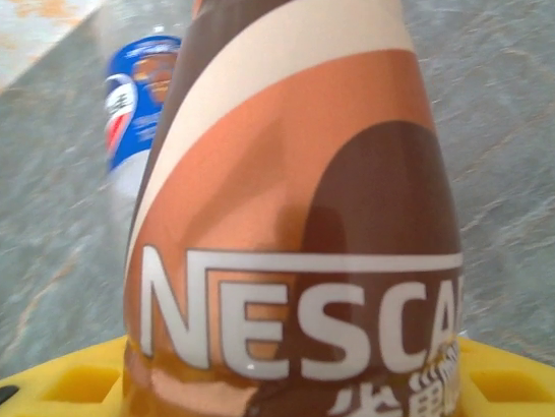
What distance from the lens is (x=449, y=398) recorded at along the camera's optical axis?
0.058 metres

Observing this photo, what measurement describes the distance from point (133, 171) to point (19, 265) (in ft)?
0.682

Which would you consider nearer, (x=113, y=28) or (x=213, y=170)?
(x=213, y=170)

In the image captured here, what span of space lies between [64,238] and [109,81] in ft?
0.475

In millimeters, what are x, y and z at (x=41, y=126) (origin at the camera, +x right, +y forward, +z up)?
(-225, 385, 78)

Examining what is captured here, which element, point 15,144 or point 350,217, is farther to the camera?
point 15,144

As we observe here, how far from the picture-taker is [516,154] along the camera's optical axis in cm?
15.8

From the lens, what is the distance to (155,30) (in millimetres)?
229

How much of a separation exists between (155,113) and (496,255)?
17.3cm

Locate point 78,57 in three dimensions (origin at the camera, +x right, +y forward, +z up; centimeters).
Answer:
(-18.9, 38.0, 14.4)

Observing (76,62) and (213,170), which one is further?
(76,62)

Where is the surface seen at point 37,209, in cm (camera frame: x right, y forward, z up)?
(-20.6, 35.0, 0.0)

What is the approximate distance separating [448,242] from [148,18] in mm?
232

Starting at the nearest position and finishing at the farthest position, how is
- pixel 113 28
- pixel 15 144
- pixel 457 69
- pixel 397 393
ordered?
1. pixel 397 393
2. pixel 457 69
3. pixel 113 28
4. pixel 15 144

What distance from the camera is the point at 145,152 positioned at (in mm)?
202

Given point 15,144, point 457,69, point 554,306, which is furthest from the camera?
point 15,144

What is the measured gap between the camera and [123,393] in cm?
6.4

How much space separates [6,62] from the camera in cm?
43.3

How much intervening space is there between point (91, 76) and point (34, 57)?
0.126m

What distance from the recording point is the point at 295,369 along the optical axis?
5.1 cm

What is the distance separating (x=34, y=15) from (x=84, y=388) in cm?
44.1

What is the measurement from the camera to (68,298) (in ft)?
0.968

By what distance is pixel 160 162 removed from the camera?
0.062 meters
